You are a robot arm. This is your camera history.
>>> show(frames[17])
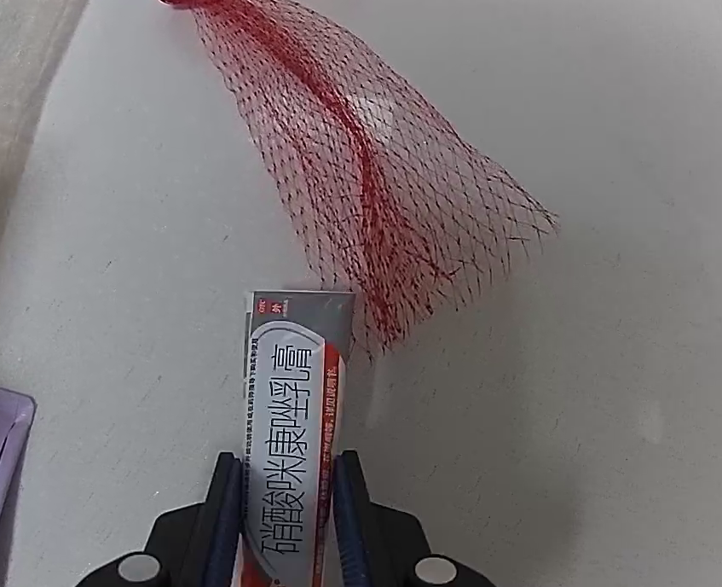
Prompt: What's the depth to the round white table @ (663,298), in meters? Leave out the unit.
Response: 0.169

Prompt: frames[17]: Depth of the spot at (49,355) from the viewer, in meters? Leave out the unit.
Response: 0.151

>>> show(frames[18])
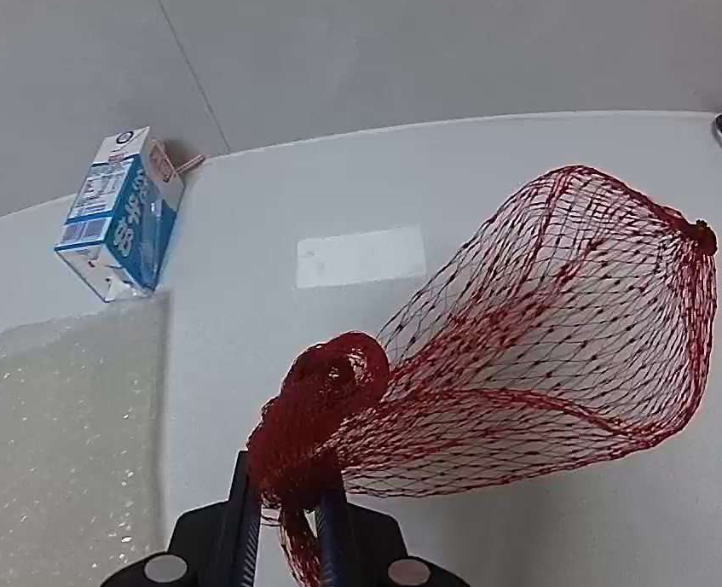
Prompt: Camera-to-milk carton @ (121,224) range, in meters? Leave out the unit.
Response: 0.300

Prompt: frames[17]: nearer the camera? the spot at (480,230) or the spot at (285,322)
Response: spot at (285,322)

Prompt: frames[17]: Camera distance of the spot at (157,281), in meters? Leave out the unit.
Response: 0.162

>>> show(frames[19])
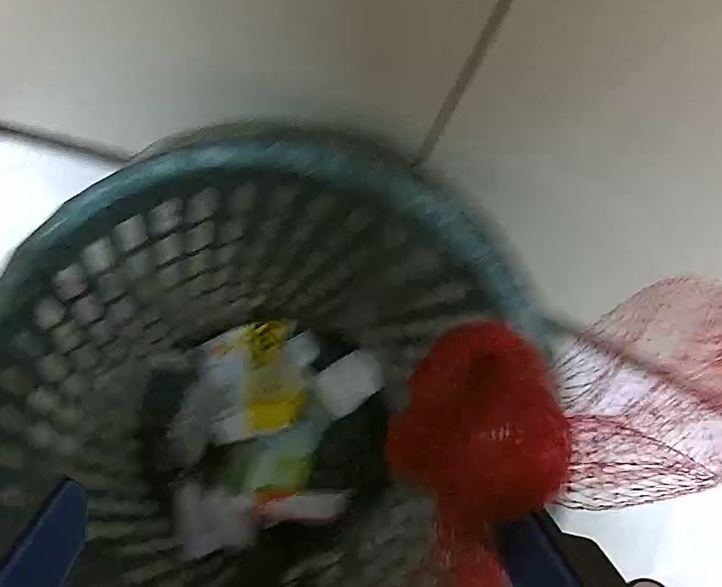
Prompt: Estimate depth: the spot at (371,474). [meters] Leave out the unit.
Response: 0.410

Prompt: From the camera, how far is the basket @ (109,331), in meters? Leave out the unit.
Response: 0.290

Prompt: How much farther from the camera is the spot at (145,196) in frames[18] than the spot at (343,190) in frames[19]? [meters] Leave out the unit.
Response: 0.099

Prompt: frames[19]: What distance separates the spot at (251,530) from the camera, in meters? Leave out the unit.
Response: 0.377

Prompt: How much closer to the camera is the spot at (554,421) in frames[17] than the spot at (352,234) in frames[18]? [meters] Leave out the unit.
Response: 0.183

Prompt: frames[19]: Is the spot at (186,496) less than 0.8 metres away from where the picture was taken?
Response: Yes.

